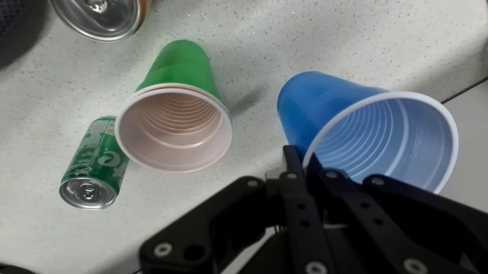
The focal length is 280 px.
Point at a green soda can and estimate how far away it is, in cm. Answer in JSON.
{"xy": [99, 152], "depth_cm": 30.3}
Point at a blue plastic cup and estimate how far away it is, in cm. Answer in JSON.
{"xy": [324, 102], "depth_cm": 15.5}
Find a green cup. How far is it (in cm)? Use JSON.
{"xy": [183, 64], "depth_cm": 23.2}
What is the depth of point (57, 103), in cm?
34.1
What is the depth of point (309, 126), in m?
0.15
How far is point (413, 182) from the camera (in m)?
0.17
